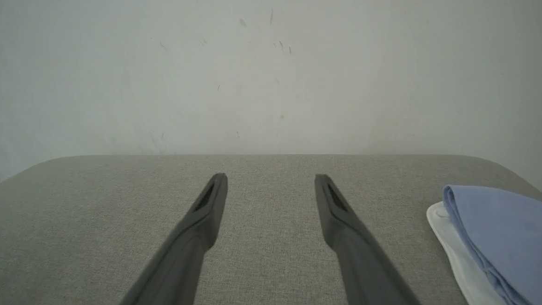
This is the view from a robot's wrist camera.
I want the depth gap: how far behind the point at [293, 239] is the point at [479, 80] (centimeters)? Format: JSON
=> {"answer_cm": 19.3}
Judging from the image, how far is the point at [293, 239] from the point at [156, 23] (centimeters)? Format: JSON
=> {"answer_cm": 54.3}
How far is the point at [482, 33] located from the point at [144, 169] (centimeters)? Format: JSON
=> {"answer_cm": 71.1}
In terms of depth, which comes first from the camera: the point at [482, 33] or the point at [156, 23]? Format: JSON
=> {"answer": "point at [482, 33]"}
